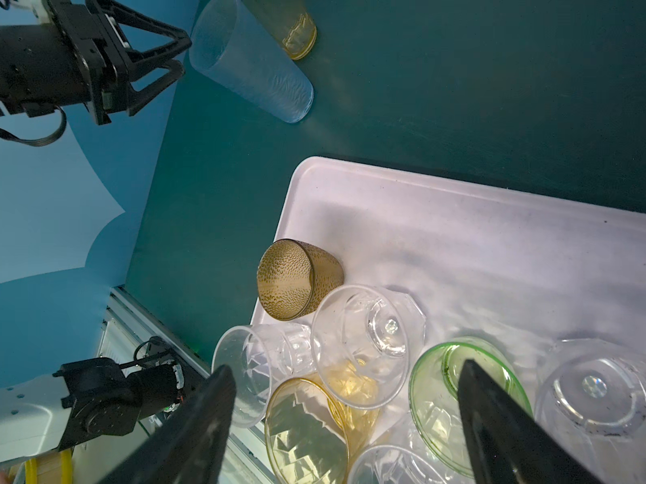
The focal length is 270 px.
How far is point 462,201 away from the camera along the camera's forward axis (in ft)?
0.835

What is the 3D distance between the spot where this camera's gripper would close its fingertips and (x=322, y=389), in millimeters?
142

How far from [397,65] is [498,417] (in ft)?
1.124

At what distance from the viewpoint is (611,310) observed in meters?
0.192

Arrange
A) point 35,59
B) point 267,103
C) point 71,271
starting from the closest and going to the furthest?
point 35,59 < point 267,103 < point 71,271

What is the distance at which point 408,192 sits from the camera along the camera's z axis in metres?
0.287

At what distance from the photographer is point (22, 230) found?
529 mm

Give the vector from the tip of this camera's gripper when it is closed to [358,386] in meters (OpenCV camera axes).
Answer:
(0.024, 0.066, 0.130)

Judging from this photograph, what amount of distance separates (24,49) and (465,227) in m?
0.389

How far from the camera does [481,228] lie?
0.244 meters

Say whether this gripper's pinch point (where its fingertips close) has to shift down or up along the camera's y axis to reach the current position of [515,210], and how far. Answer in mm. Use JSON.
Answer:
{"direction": "up", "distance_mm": 70}

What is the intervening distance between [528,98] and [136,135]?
70.0cm

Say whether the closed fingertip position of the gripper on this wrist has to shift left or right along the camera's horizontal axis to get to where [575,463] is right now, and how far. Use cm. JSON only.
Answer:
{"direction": "right", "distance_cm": 4.9}

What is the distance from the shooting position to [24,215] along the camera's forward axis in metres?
0.526

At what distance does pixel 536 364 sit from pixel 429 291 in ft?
0.318

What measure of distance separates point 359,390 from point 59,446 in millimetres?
362

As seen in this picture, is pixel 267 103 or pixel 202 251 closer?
pixel 267 103

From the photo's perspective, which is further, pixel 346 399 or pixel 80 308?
pixel 80 308

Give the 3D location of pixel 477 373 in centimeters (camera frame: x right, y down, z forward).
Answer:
(4.9, 3.8, 8.5)

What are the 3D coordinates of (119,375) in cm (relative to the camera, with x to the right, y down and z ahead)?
(-26.6, 16.3, 38.9)

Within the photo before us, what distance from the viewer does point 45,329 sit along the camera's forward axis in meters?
0.602

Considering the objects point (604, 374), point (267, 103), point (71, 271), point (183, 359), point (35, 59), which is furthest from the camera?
point (71, 271)

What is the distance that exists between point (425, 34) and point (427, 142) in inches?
4.92

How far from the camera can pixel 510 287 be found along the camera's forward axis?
0.228m

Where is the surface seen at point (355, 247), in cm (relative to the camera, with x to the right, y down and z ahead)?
(4.0, 0.5, 31.8)

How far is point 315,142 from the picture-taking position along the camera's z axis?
370 millimetres
